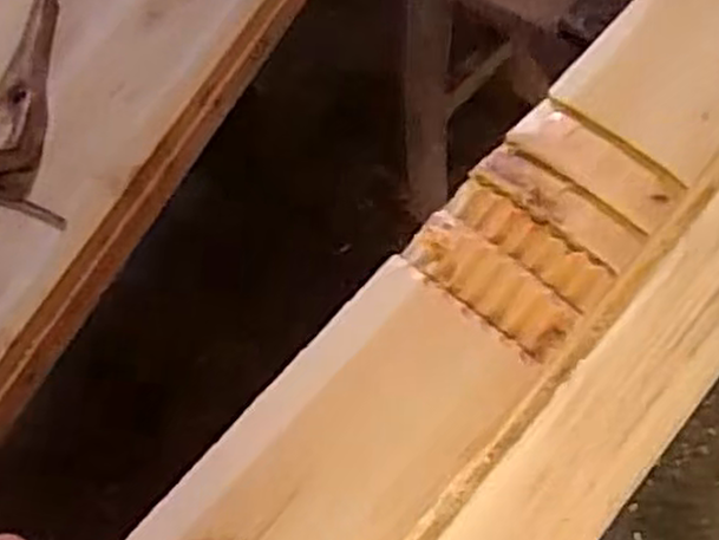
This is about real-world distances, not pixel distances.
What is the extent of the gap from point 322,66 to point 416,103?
1.531 feet

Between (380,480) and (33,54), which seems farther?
(33,54)

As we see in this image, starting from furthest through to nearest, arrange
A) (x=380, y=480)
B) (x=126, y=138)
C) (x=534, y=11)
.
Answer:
1. (x=534, y=11)
2. (x=126, y=138)
3. (x=380, y=480)

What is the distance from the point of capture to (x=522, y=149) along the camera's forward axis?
1.124ft

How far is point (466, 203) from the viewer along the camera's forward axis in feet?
1.111

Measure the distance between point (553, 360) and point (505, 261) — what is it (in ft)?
0.133

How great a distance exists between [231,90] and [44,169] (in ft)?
0.787

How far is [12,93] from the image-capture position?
105.2cm

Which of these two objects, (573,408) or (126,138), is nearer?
(573,408)

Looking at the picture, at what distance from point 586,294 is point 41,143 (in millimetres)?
884

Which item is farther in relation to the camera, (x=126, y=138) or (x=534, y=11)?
(x=534, y=11)

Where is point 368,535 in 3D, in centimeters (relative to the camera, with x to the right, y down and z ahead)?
(0.4, 9.1, 30.6)

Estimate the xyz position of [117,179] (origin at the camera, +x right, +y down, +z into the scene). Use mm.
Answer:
(-277, -106, 1019)

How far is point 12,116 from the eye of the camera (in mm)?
1037

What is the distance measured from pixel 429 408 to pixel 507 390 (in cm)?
2.9

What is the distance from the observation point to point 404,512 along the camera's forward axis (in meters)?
0.307

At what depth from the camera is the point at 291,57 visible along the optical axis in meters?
1.858

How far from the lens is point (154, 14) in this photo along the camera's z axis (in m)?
1.203

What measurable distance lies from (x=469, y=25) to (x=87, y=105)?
58.1 centimetres

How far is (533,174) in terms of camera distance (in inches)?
13.26

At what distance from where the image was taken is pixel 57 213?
988 mm

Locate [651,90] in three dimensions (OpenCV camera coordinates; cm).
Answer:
(11.8, -7.3, 34.2)

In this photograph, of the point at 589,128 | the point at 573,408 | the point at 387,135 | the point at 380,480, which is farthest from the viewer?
the point at 387,135
